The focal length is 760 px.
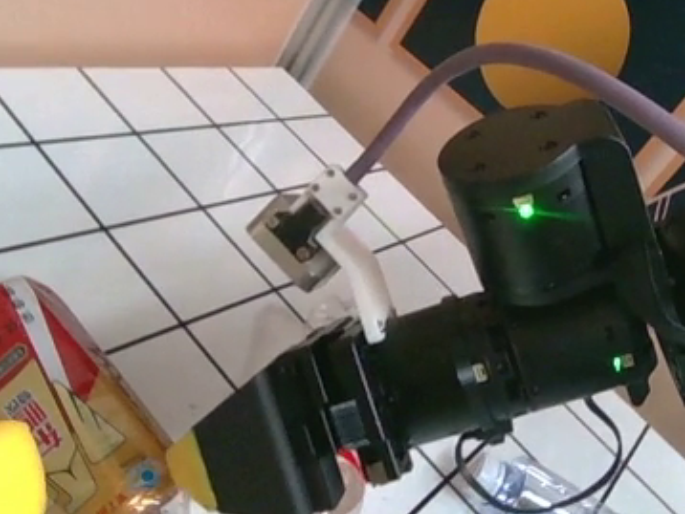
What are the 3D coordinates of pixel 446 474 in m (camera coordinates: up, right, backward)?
(-0.161, 0.078, -0.573)

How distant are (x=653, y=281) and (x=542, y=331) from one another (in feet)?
0.16

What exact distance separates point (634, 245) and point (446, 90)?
2.115ft

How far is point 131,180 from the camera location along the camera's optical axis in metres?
0.64

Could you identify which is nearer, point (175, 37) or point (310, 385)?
point (310, 385)

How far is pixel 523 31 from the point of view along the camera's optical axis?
82.0 cm

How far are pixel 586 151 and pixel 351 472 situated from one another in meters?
0.17

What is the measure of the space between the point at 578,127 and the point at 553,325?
0.08 m

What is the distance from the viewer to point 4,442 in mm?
92

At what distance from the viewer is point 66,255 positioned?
0.54 meters

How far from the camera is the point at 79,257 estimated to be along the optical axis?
549 mm

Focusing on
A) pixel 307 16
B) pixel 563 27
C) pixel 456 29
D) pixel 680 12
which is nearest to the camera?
pixel 680 12

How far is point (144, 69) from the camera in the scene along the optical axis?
2.547 feet

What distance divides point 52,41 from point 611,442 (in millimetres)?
636

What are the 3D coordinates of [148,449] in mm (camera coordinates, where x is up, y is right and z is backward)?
(-93, -94, -387)

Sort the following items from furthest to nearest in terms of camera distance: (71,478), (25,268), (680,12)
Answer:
(680,12)
(25,268)
(71,478)

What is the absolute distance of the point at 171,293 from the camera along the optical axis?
568 mm

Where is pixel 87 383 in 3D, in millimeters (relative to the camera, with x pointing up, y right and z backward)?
(-61, -125, -391)

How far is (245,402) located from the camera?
0.30m

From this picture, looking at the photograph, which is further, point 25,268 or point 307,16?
point 307,16

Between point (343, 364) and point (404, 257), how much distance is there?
471 millimetres

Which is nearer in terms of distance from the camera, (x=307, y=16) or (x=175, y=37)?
(x=175, y=37)

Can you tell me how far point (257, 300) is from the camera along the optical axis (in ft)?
2.00
